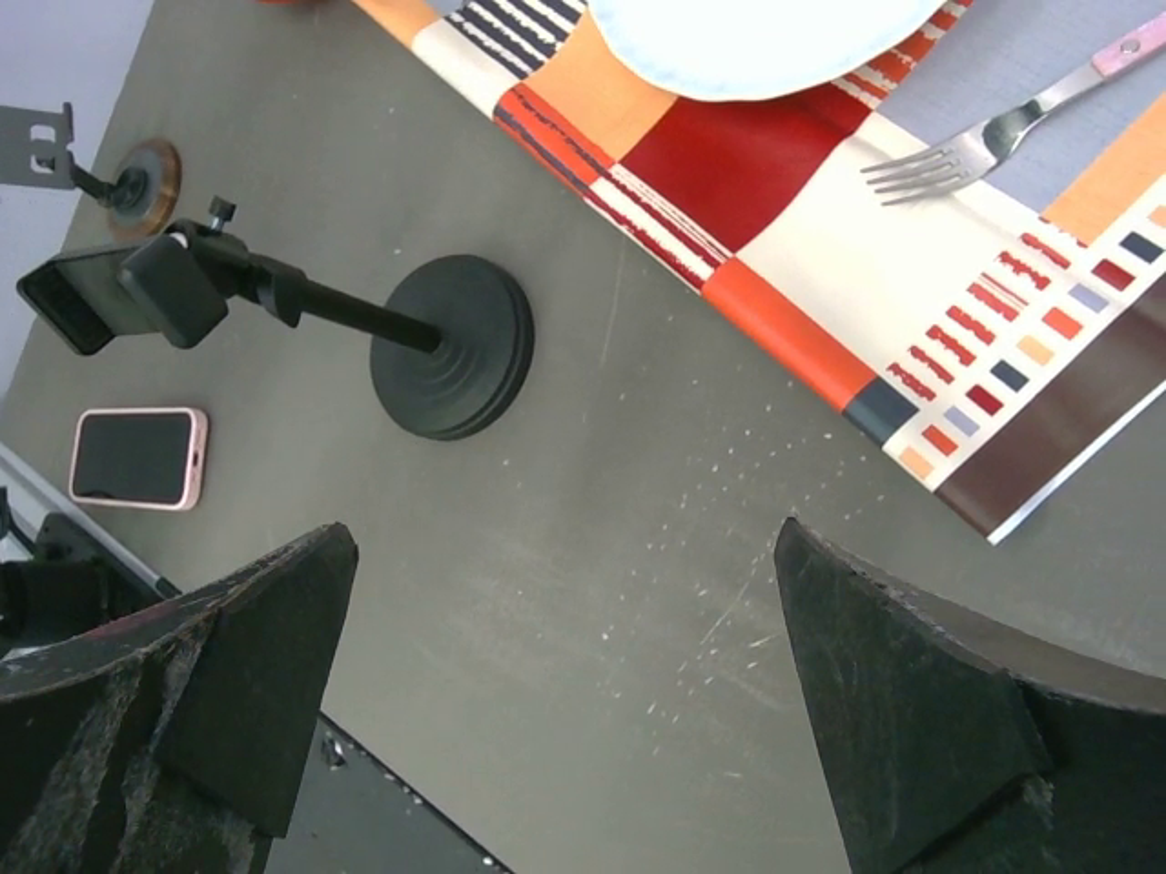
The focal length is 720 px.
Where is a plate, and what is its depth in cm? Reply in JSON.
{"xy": [705, 50], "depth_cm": 35.8}
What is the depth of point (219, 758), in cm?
9.3
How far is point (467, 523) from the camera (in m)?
0.41
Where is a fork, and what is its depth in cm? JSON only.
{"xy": [944, 168], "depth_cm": 32.1}
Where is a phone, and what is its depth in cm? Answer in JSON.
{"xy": [139, 459], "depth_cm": 54.2}
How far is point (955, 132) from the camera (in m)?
0.32
